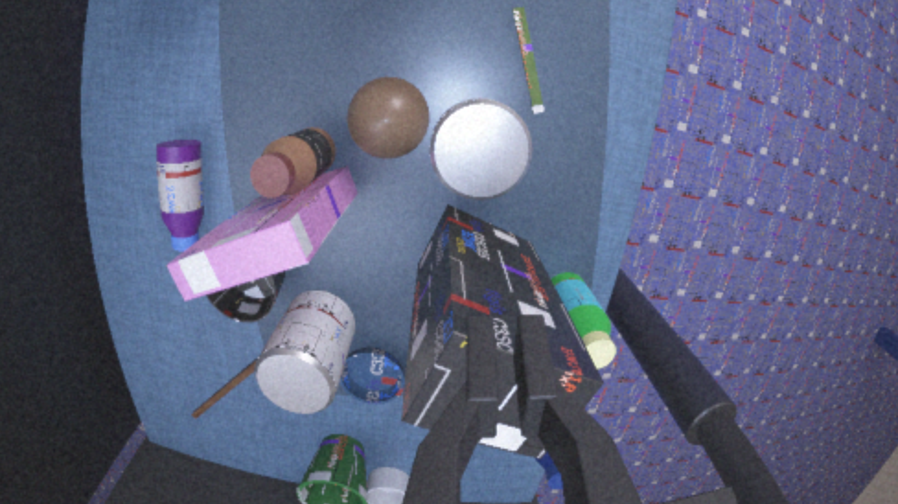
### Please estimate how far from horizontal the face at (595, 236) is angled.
approx. 1°

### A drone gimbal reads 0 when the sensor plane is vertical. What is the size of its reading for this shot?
approx. 67°

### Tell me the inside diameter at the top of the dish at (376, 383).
approx. 7 cm

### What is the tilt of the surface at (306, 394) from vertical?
approx. 90°

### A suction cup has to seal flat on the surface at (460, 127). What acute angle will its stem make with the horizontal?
approx. 90°

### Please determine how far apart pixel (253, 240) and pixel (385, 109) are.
approx. 13 cm

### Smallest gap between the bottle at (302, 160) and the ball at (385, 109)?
approx. 3 cm

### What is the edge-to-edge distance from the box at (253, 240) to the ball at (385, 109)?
approx. 3 cm

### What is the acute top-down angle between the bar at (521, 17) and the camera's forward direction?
approx. 11°

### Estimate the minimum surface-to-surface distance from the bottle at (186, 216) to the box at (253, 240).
approx. 5 cm

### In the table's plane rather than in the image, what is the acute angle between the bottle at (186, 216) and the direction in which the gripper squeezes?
approx. 82°

